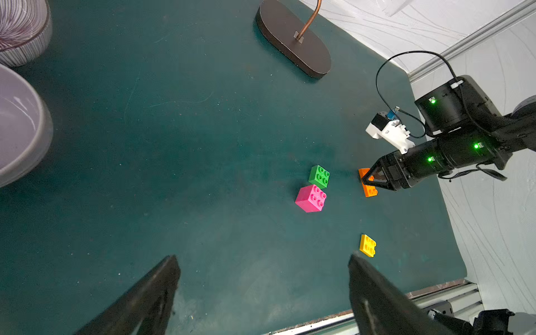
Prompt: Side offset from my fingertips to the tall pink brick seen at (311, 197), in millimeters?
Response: right by 76

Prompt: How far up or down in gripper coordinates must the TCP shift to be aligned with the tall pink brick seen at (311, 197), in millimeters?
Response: down by 101

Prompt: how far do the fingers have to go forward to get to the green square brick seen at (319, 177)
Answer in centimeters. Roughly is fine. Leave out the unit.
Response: 24

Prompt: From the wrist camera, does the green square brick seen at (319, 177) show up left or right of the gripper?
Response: right

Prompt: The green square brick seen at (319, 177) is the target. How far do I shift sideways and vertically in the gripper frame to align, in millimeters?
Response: right by 100 / down by 95

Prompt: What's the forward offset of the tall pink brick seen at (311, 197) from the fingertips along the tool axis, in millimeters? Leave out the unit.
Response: 190

